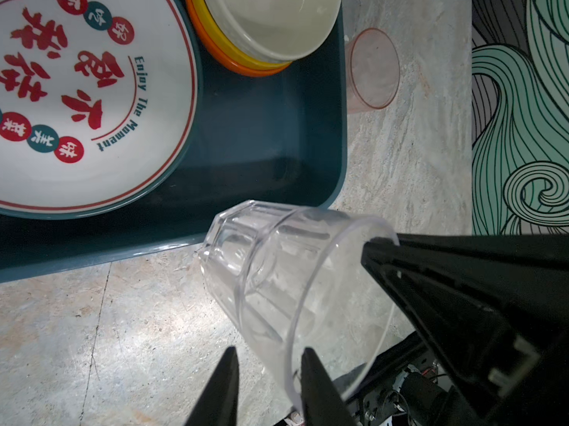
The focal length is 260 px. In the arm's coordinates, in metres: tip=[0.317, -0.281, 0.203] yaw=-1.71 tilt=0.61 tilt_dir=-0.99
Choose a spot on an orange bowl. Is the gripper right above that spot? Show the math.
Orange bowl: pixel (255, 73)
Spot straight below the gripper: (178, 250)
Error right in the image ≈ 0.058 m
Error up in the image ≈ 0.153 m
Image right, in the arm's axes = (cos(yaw), sin(yaw)) = (cos(-1.71), sin(-1.71)) = (-0.139, -0.990)
Image up, in the arm's axes = (-sin(yaw), cos(yaw)) = (0.990, -0.139)
Move = error right · image right + error up · image up = 0.058 · (-0.139, -0.990) + 0.153 · (0.990, -0.139) = (0.143, -0.079) m
Target = tip + move = (0.317, -0.281) + (0.143, -0.079) = (0.460, -0.360) m
Distance to move = √(0.143² + (-0.079)²) = 0.163 m
Lined up (within 0.02 m)? 0.163 ≥ 0.02, so no
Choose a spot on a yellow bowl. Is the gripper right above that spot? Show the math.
Yellow bowl: pixel (229, 49)
Spot straight below the gripper: (178, 250)
Error right in the image ≈ 0.030 m
Error up in the image ≈ 0.159 m
Image right, in the arm's axes = (cos(yaw), sin(yaw)) = (cos(-1.71), sin(-1.71)) = (-0.139, -0.990)
Image up, in the arm's axes = (-sin(yaw), cos(yaw)) = (0.990, -0.139)
Move = error right · image right + error up · image up = 0.030 · (-0.139, -0.990) + 0.159 · (0.990, -0.139) = (0.153, -0.052) m
Target = tip + move = (0.317, -0.281) + (0.153, -0.052) = (0.470, -0.333) m
Distance to move = √(0.153² + (-0.052)²) = 0.162 m
Lined up (within 0.02 m)? 0.162 ≥ 0.02, so no
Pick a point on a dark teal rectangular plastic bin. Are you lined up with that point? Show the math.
Dark teal rectangular plastic bin: pixel (268, 143)
Spot straight below the gripper: (178, 250)
Error right in the image ≈ 0.100 m
Error up in the image ≈ 0.107 m
Image right, in the arm's axes = (cos(yaw), sin(yaw)) = (cos(-1.71), sin(-1.71)) = (-0.139, -0.990)
Image up, in the arm's axes = (-sin(yaw), cos(yaw)) = (0.990, -0.139)
Move = error right · image right + error up · image up = 0.100 · (-0.139, -0.990) + 0.107 · (0.990, -0.139) = (0.092, -0.114) m
Target = tip + move = (0.317, -0.281) + (0.092, -0.114) = (0.409, -0.395) m
Distance to move = √(0.092² + (-0.114)²) = 0.146 m
Lined up (within 0.02 m)? 0.146 ≥ 0.02, so no
